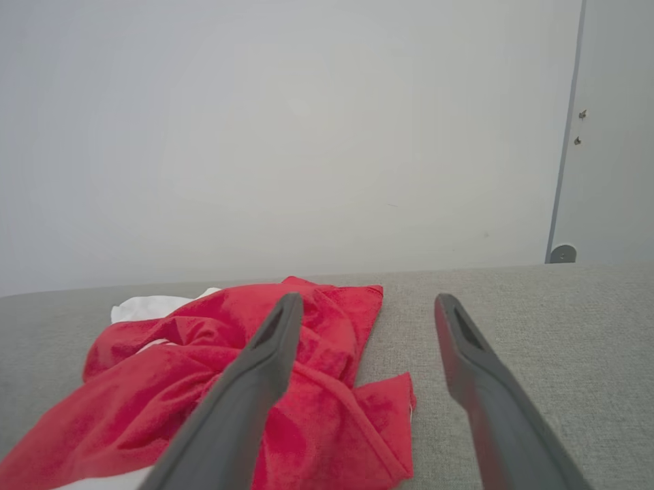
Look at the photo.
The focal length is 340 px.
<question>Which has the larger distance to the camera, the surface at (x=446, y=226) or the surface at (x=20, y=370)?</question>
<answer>The surface at (x=446, y=226) is farther.</answer>
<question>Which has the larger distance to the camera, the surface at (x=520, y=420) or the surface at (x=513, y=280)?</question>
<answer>The surface at (x=513, y=280) is farther.</answer>
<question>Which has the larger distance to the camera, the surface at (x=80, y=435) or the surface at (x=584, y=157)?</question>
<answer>The surface at (x=584, y=157) is farther.</answer>
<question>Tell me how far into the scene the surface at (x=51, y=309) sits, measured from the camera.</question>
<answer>443 millimeters from the camera.</answer>
